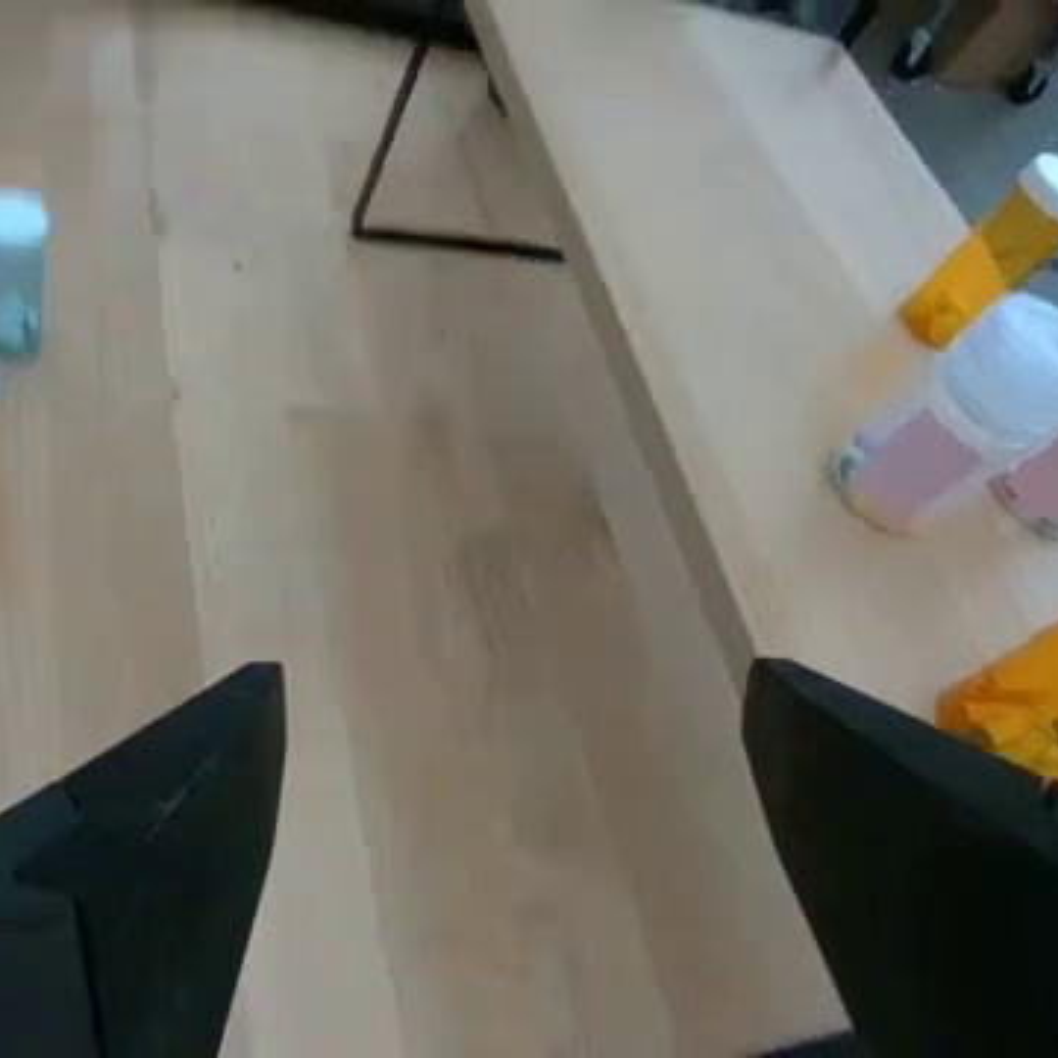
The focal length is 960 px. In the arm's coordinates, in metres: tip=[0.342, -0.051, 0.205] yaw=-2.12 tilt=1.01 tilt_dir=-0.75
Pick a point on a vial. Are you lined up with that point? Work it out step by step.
Vial: at (1009, 386)
Spot straight below the gripper: (233, 1011)
Gap right in the picture ≈ 0.145 m
Gap up in the picture ≈ 0.115 m
Picture right, in the arm's axes = (cos(yaw), sin(yaw)) = (cos(-2.12), sin(-2.12)) = (-0.522, -0.853)
Picture up, in the arm's axes = (-sin(yaw), cos(yaw)) = (0.853, -0.522)
Move = gap right × picture right + gap up × picture up = 0.145 × (-0.522, -0.853) + 0.115 × (0.853, -0.522) = (0.022, -0.184) m
New position = tip + move = (0.342, -0.051) + (0.022, -0.184) = (0.364, -0.235) m
Distance to move = √(0.022² + (-0.184)²) = 0.185 m
Lined up (within 0.02 m)? 0.185 ≥ 0.02, so no
